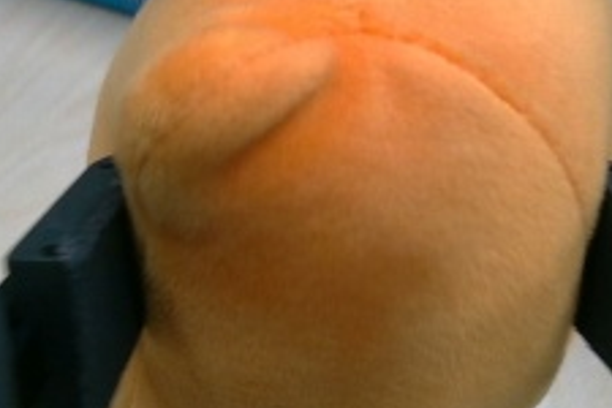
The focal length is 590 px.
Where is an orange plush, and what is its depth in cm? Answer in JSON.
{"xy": [365, 115], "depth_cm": 6.7}
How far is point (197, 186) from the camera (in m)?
0.070
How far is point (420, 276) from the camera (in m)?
0.068
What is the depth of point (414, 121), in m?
0.067
